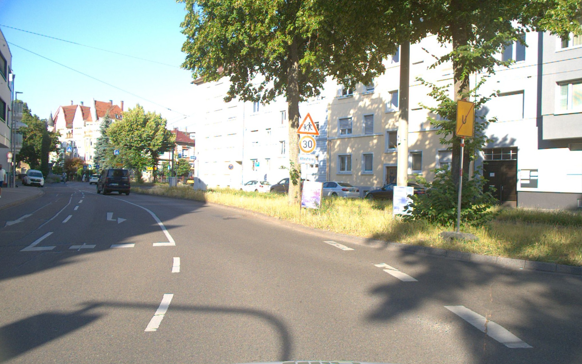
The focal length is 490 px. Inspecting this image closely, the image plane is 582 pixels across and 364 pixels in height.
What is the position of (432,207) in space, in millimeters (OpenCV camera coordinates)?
(3518, 597, 12154)

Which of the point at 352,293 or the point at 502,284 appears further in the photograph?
the point at 502,284

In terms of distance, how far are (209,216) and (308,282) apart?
467 inches

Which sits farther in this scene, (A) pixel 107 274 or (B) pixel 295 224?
(B) pixel 295 224

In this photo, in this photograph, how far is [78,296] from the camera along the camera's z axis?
6.24 metres

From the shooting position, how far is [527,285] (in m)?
6.82

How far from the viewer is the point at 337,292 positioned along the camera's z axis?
6.46 m

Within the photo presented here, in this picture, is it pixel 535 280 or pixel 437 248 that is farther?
pixel 437 248

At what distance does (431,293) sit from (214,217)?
12616 mm

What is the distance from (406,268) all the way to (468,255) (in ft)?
5.95

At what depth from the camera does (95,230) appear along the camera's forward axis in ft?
45.2

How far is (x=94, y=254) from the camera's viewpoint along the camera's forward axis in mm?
9692

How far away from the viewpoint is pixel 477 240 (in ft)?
32.2

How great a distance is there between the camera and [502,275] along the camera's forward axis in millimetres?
7686

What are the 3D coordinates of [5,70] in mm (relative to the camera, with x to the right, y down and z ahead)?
(-21759, -8136, 37622)

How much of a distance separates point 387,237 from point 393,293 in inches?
189

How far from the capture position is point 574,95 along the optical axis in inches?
999

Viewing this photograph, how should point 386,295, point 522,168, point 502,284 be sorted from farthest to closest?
point 522,168 > point 502,284 > point 386,295

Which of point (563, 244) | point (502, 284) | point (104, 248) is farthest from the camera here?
point (104, 248)

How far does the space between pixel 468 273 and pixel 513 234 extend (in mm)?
3717

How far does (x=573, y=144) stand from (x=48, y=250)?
25.9 m

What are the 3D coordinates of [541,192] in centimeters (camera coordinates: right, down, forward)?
(1404, 55, 2738)

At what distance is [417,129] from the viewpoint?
3453cm
